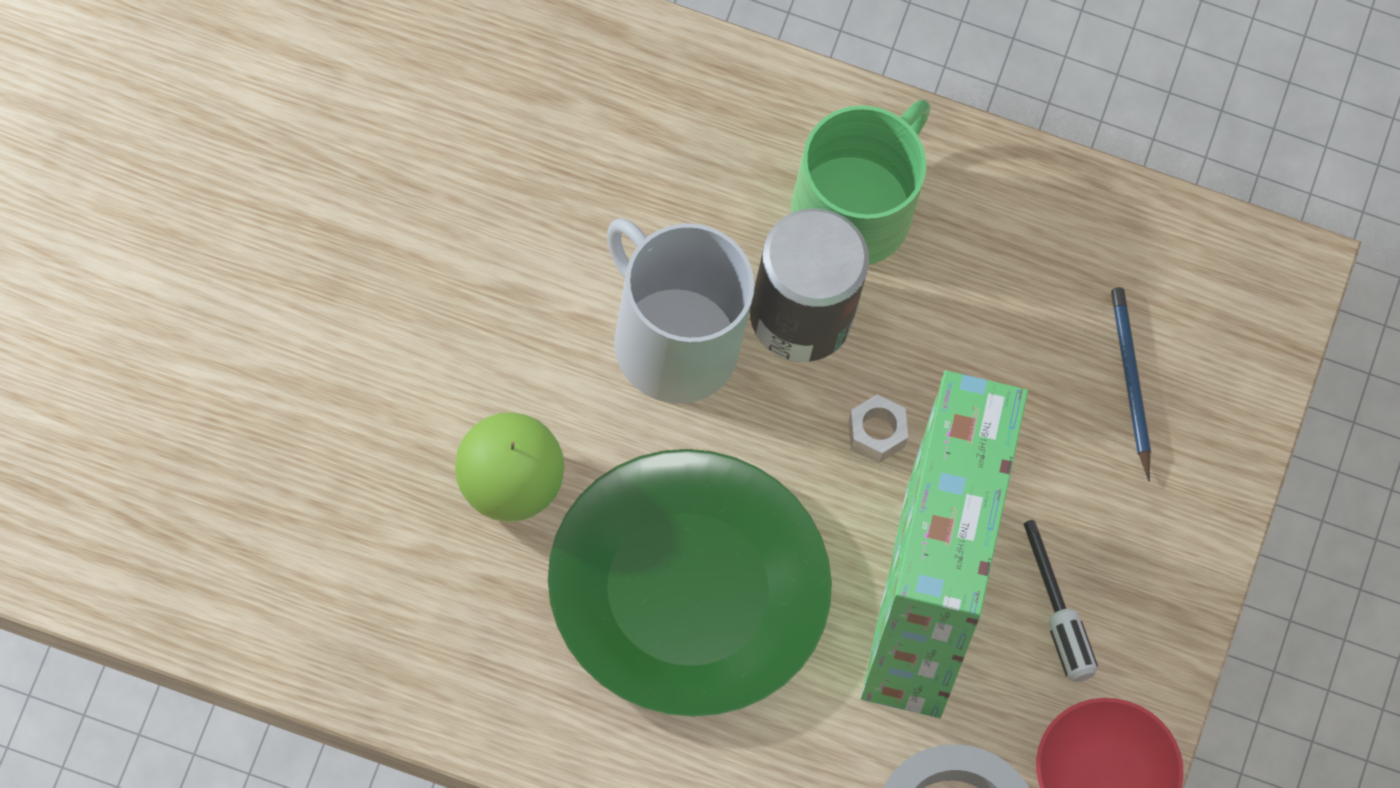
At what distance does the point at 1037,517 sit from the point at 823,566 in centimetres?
16.2

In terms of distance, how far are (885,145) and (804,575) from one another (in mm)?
326

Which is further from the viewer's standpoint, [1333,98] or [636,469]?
[1333,98]

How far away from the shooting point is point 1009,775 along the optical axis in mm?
3754

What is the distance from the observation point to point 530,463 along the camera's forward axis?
12.349 ft

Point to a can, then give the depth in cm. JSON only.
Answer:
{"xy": [808, 285], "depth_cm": 378.6}

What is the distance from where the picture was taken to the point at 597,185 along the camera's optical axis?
3922 millimetres

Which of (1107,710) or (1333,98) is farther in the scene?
(1333,98)

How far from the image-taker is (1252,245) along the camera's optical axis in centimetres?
394.7

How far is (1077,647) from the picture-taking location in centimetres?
379.5

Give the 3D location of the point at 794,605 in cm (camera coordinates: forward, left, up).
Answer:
(380.1, -6.6, -14.7)

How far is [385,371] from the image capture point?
3.854 metres

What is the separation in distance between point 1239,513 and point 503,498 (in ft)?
1.728

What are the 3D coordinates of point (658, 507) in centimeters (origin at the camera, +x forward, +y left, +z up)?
(382.5, 2.9, -7.9)

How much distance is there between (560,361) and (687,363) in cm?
11.6

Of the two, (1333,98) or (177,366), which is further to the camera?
(1333,98)

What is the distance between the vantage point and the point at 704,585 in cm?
380.9

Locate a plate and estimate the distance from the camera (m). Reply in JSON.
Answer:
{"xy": [689, 582], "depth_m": 3.809}

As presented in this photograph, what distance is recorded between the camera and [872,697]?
12.404 feet
